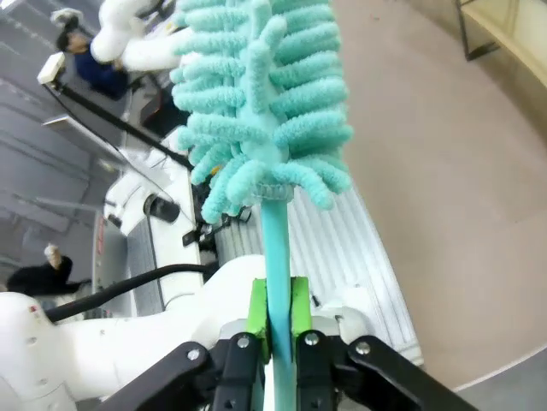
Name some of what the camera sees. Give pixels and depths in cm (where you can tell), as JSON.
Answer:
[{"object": "teal fluffy duster", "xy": [256, 94], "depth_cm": 9.7}, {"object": "shelves", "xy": [513, 26]}]

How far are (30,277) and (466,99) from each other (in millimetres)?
1917

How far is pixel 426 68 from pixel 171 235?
2.961ft

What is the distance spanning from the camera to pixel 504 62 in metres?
0.518

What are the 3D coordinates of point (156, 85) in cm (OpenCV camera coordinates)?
(-106.1, -113.7, 250.9)

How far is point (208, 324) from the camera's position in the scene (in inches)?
14.14

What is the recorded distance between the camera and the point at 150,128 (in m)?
2.307

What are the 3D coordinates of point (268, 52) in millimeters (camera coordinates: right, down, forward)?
(-2, -52, 93)

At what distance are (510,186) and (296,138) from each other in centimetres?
55.6

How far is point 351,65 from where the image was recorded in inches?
30.17

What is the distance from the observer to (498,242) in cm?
43.9

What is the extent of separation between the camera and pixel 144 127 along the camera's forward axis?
89.63 inches

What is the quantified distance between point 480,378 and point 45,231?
12.658ft

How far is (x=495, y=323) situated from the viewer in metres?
0.398

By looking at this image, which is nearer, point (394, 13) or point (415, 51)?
point (415, 51)

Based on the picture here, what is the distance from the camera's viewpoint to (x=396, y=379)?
0.259 ft

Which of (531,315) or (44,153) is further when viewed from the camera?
(44,153)

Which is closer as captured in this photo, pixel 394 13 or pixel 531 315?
pixel 531 315
